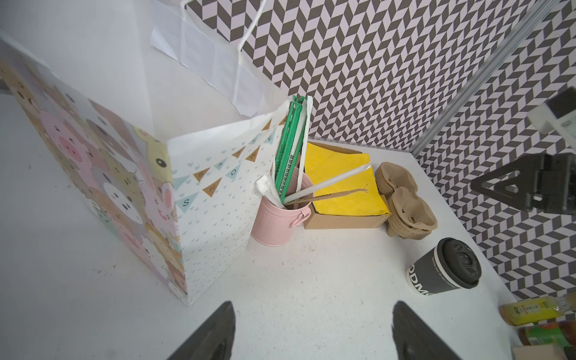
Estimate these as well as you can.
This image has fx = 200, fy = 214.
The lateral offset of the brown cardboard box @ [319, 220] from the gripper fingertips is 0.024 m to the right.
The forward distance from the fingertips along the gripper's pointing direction to the brown cardboard box @ [319, 220] is 0.300 m.
The left/right gap between the gripper fingers and the tall white paper gift bag @ [171, 194] measures 0.082 m to the left.
To reach the small pink bucket-shaped cup, the hand has to go left.
